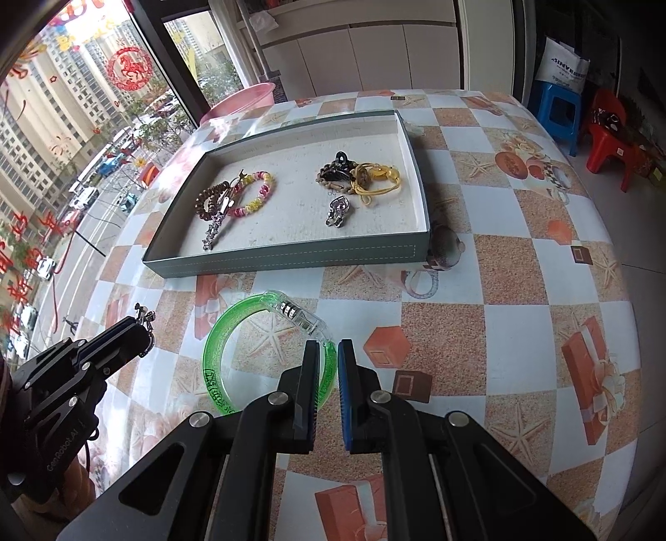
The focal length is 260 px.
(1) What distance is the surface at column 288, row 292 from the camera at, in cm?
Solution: 21.0 centimeters
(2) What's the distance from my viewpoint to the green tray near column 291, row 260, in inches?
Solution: 8.1 inches
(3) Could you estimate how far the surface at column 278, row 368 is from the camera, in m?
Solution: 0.180 meters
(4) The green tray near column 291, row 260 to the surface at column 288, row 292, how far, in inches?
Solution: 1.0 inches
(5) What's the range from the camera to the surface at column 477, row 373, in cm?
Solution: 14.3 centimeters
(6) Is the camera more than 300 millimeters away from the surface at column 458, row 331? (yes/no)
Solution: no
